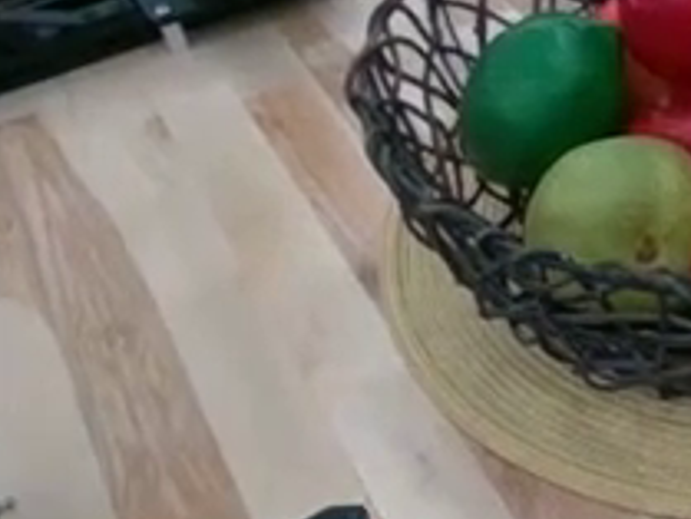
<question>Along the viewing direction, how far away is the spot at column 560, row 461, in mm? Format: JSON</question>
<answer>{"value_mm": 413}</answer>
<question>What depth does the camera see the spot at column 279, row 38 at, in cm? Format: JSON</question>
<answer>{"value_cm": 71.8}</answer>
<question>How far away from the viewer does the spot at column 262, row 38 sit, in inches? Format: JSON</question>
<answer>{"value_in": 28.5}</answer>
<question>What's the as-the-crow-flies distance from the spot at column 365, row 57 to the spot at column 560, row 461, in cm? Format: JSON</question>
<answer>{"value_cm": 18.2}</answer>
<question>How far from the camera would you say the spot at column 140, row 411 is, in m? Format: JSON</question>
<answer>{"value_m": 0.495}</answer>
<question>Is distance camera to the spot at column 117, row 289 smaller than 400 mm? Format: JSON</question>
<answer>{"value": false}</answer>
